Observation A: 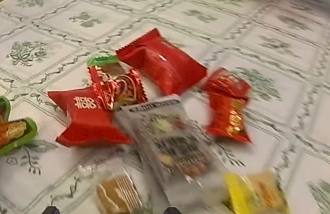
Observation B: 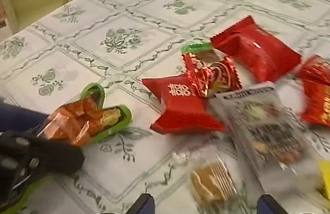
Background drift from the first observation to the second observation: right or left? Right
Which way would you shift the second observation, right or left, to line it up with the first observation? Left
